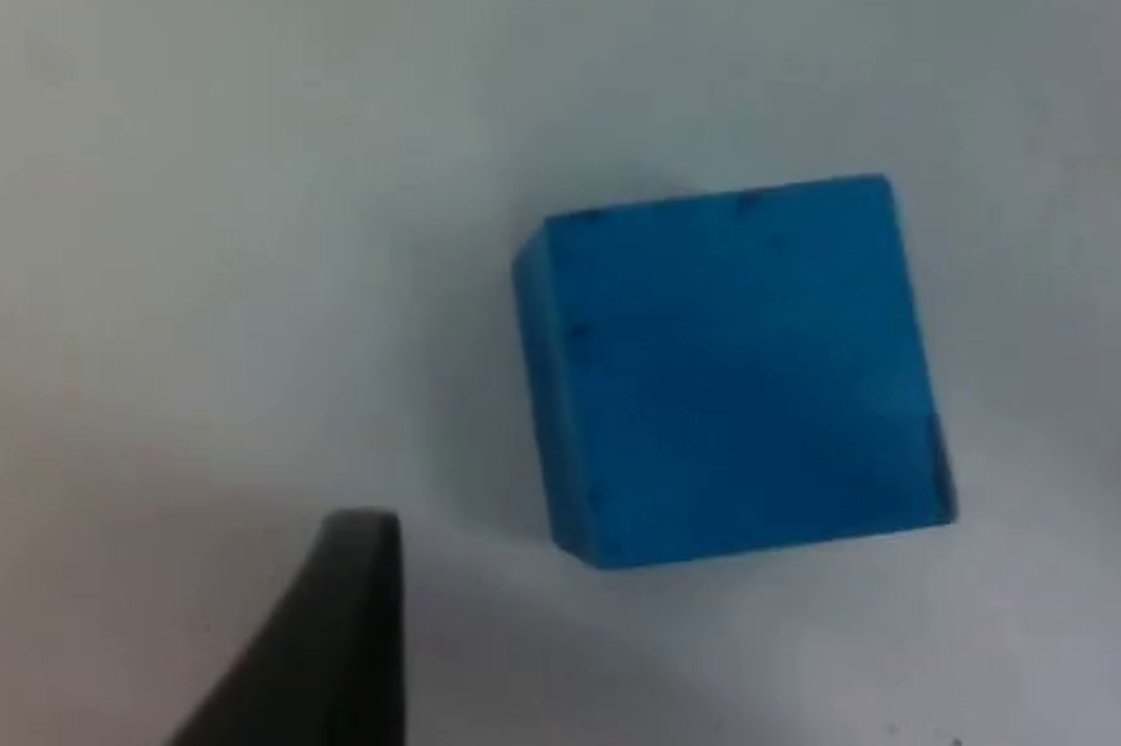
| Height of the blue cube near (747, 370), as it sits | 5.3 cm |
